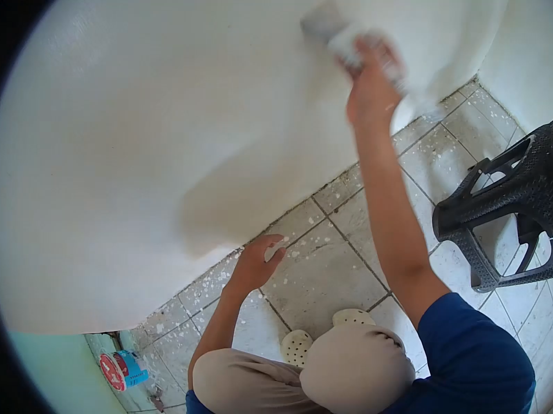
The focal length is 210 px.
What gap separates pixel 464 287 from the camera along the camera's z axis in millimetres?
437

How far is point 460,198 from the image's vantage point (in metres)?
0.417

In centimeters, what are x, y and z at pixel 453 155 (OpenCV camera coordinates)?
(64.4, -19.4, 56.7)

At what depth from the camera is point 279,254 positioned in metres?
0.415

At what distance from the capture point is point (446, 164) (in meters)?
0.568

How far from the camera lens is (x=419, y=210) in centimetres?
55.9

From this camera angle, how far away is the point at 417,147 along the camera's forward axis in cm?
61.7

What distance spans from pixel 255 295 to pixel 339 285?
0.256 meters

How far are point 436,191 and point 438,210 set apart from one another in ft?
0.255

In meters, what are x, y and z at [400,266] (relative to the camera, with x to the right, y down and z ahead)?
(0.171, 0.086, 0.253)

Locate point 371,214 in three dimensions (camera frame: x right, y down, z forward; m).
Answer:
(0.125, 0.010, 0.262)

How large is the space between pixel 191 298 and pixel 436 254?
83.7 cm

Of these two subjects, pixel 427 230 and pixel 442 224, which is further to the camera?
pixel 427 230

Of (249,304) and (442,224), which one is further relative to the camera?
(249,304)

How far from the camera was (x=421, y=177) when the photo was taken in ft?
1.927

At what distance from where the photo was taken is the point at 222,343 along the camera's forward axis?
32.8 cm

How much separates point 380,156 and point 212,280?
64.3 centimetres

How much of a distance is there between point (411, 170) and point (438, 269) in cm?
34.5

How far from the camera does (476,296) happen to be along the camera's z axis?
0.416 meters

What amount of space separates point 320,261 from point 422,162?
49.2 cm
